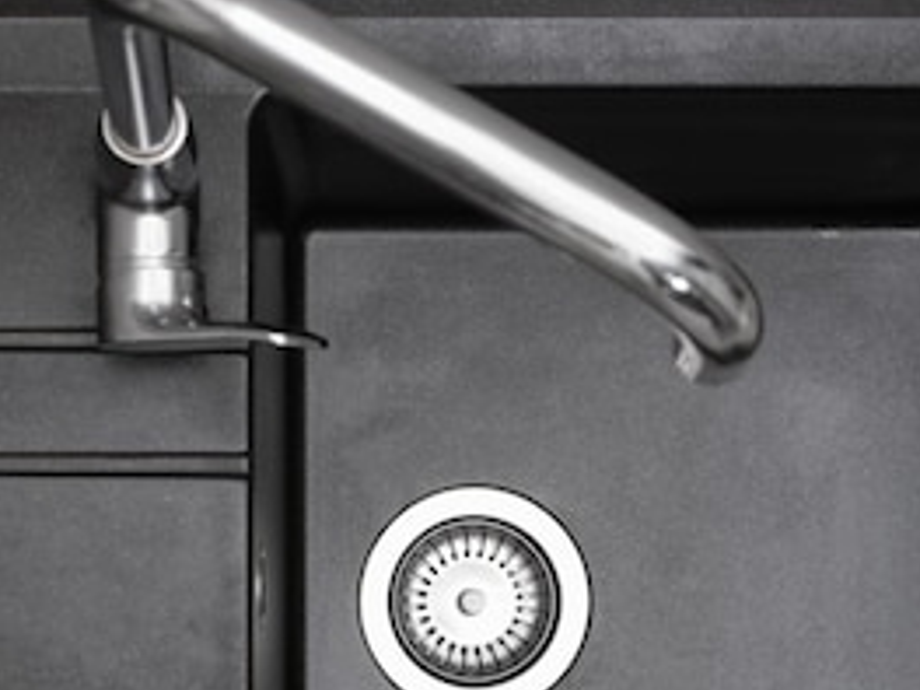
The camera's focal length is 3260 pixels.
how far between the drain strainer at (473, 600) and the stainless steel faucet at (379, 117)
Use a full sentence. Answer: The estimated distance from the stainless steel faucet at (379, 117) to the drain strainer at (473, 600) is 0.40 meters.
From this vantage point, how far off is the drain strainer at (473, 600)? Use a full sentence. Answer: The camera sees the drain strainer at (473, 600) at a depth of 1.52 meters.
